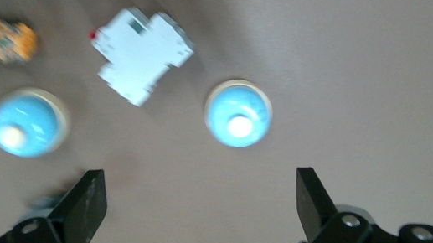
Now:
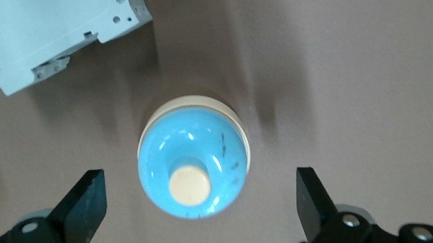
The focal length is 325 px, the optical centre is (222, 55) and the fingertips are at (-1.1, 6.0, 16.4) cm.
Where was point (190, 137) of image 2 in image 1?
[233, 102]
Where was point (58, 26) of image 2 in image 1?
[151, 65]
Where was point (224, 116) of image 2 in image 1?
[248, 87]
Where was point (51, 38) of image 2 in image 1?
[150, 71]
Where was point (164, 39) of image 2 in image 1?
[204, 54]
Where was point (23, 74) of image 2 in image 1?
[141, 93]
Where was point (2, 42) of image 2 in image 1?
[127, 79]
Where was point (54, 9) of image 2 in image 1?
[148, 57]
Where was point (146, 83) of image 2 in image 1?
[201, 80]
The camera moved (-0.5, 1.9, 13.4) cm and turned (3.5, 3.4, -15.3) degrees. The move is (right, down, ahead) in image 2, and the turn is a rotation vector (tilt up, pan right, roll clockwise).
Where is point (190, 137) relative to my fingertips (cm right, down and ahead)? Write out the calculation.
Match in image 1: (233, 102)
Lens distortion: small
Corrected for the turn = (233, 102) rotated by (-3.5, -3.4, 15.3) degrees = (198, 121)
Shift in y = 121 − 137 = -16 px
Pixels from centre = 121 − 55 = 66 px
Depth = (focal length × move down − pixels from centre × move ahead) ÷ shift = (325 × 1.9 − 66 × 13.4) ÷ (-16) = (617.5 − 884.4) ÷ (-16) = -266.9 ÷ (-16) = 16.7 cm
Right of the camera = (x − centre x) × depth ÷ focal length = (190 − 222) × 16.7 ÷ 325 = -1.6 cm
Down from the camera = (y − centre y) × depth ÷ focal length = (137 − 55) × 16.7 ÷ 325 = 4.2 cm
From the fingertips = (right, down, depth) − fingertips = (-1.6, 4.2, 16.7) − (-1.1, 6.0, 16.4) = (-0.5, -1.8, 0.3) cm
Would closing now pinch that exact spot? maybe
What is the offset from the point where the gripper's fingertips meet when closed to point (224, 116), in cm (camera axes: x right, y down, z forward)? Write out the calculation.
Match in image 1: (248, 87)
Lens distortion: small
Corrected for the turn = (248, 87) rotated by (-3.5, -3.4, 15.3) degrees = (217, 110)
Shift in x = 217 − 224 = -7 px, too small to triangulate
Estimated depth ≈ 17.5 cm
Right of the camera = (x − centre x) × depth ÷ focal length = (224 − 222) × 17.5 ÷ 325 = 0.1 cm
Down from the camera = (y − centre y) × depth ÷ focal length = (116 − 55) × 17.5 ÷ 325 = 3.3 cm
From the fingertips = (right, down, depth) − fingertips = (0.1, 3.3, 17.5) − (-1.1, 6.0, 16.4) = (1.2, -2.7, 1.1) cm
Would closing now pinch that exact spot? no
